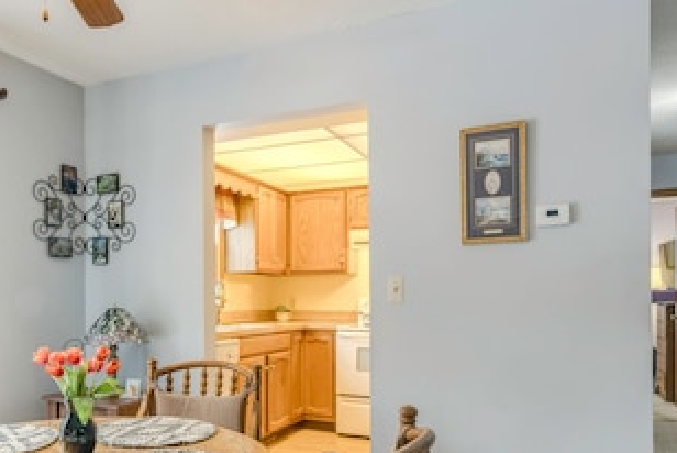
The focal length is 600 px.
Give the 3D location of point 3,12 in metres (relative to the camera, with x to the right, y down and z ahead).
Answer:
(-1.53, -0.97, 2.60)

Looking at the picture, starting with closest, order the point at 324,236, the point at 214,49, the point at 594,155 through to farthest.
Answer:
the point at 594,155 < the point at 214,49 < the point at 324,236

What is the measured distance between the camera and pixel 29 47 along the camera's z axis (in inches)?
117

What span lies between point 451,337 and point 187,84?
6.33 feet

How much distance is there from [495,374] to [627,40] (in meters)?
1.40

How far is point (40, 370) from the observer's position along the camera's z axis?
10.1 feet

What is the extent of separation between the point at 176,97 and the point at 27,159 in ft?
2.91

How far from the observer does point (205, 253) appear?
3.20m

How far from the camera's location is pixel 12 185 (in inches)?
117

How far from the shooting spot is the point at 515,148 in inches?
105

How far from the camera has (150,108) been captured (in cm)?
338

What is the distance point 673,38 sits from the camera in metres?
3.40

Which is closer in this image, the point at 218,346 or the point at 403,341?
the point at 403,341

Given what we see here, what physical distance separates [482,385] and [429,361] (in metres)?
0.24

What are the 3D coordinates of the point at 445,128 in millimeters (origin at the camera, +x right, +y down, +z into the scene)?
(441, -417, 2788)

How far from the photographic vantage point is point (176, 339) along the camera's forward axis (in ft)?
10.5

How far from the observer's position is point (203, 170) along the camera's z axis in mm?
3225

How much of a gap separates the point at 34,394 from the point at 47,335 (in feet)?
1.09

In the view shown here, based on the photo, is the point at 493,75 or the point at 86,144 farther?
the point at 86,144

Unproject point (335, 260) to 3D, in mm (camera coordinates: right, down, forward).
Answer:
(-64, 317, 5346)

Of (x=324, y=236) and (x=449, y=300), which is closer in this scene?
(x=449, y=300)

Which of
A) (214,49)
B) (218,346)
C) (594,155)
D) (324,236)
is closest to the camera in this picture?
(594,155)

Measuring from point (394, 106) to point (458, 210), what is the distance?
22.2 inches
